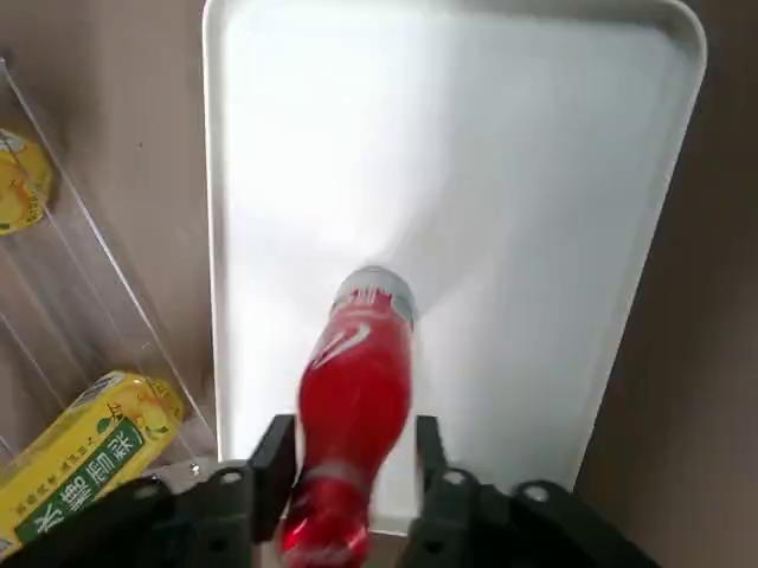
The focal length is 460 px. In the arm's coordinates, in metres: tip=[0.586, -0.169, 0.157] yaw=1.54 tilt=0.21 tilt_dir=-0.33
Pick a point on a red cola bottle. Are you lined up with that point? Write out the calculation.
Red cola bottle: pixel (357, 379)
Spot straight below the gripper: (356, 439)
Offset right in the picture ≈ -0.002 m
Offset up in the picture ≈ 0.011 m
Picture right, in the arm's axes = (cos(yaw), sin(yaw)) = (cos(1.54), sin(1.54)) = (0.031, 1.000)
Picture up, in the arm's axes = (-sin(yaw), cos(yaw)) = (-1.000, 0.031)
Move = offset right * picture right + offset up * picture up = -0.002 * (0.031, 1.000) + 0.011 * (-1.000, 0.031) = (-0.011, -0.002) m
Target = tip + move = (0.586, -0.169) + (-0.011, -0.002) = (0.575, -0.171) m
Length of the move = sqrt((-0.011)^2 + (-0.002)^2) = 0.011 m
Lined up (within 0.02 m)? 0.011 < 0.02, so yes
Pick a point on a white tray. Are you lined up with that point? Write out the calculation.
White tray: pixel (533, 178)
Spot straight below the gripper: (356, 439)
Offset right in the picture ≈ 0.087 m
Offset up in the picture ≈ 0.073 m
Picture right, in the arm's axes = (cos(yaw), sin(yaw)) = (cos(1.54), sin(1.54)) = (0.031, 1.000)
Picture up, in the arm's axes = (-sin(yaw), cos(yaw)) = (-1.000, 0.031)
Move = offset right * picture right + offset up * picture up = 0.087 * (0.031, 1.000) + 0.073 * (-1.000, 0.031) = (-0.070, 0.089) m
Target = tip + move = (0.586, -0.169) + (-0.070, 0.089) = (0.516, -0.080) m
Length of the move = sqrt((-0.070)^2 + 0.089^2) = 0.113 m
Lined up (within 0.02 m)? 0.113 >= 0.02, so no
